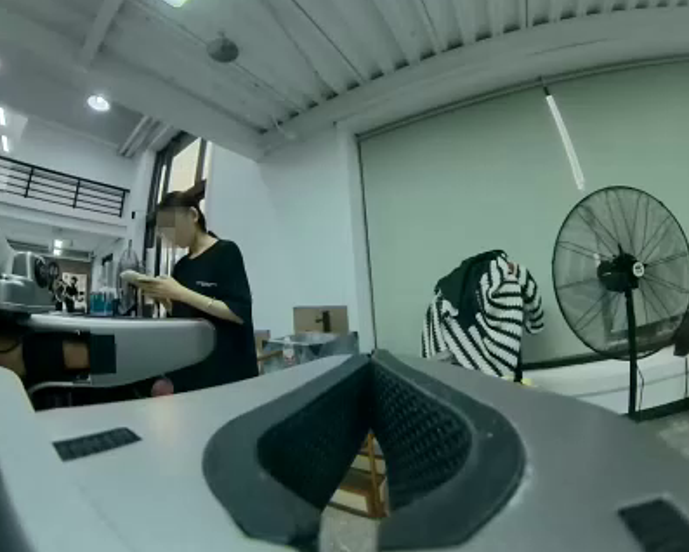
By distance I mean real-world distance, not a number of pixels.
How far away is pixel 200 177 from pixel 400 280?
3.658m

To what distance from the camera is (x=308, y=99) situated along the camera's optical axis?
6.939ft

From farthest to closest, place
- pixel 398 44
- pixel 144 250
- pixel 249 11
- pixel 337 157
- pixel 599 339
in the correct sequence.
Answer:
1. pixel 144 250
2. pixel 337 157
3. pixel 398 44
4. pixel 249 11
5. pixel 599 339

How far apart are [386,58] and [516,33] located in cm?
107.0

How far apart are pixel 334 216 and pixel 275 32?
1.486 meters

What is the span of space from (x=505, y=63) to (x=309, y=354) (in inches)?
96.25

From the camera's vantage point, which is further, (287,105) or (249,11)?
(287,105)

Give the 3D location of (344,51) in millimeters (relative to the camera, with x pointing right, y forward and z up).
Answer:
(-35, 1558, 1690)

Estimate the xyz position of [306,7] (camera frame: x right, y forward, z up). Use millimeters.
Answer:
(-294, 1159, 1683)

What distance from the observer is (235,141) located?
239.2cm

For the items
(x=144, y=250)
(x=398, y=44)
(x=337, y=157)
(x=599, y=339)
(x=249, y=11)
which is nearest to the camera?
(x=599, y=339)

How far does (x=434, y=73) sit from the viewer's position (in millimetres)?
1596

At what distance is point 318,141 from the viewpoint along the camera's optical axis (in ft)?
7.465

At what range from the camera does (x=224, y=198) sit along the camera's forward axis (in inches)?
119.14

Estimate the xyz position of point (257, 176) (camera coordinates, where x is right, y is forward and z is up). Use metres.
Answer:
(-0.976, 2.712, 1.070)

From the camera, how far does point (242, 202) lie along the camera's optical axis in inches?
111.36

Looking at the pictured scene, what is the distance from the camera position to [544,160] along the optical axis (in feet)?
4.760

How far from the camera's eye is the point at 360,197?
7.298 feet

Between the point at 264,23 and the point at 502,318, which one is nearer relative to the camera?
the point at 502,318

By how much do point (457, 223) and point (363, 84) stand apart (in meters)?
1.473

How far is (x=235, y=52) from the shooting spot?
3.785 ft

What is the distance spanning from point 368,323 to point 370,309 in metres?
0.114

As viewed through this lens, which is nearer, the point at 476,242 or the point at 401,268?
the point at 476,242
